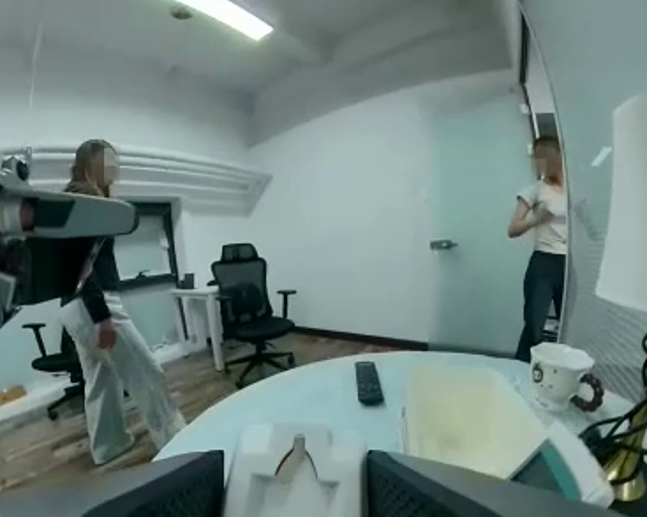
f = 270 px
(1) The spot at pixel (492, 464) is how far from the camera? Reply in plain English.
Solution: Around 0.22 m.
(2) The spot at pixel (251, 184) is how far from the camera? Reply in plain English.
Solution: Around 3.53 m.
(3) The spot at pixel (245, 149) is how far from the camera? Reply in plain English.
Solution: Around 3.52 m.
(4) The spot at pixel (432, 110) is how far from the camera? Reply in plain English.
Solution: Around 2.32 m.
